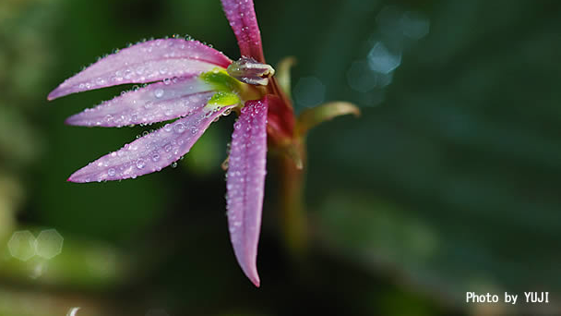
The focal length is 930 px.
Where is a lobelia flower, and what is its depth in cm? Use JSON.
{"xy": [200, 104], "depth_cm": 6.2}
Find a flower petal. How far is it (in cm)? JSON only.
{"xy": [246, 184], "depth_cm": 5.6}
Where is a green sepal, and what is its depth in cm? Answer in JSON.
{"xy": [323, 115], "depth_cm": 6.5}
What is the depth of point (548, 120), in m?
0.09
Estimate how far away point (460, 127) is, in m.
0.10
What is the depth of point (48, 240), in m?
0.09
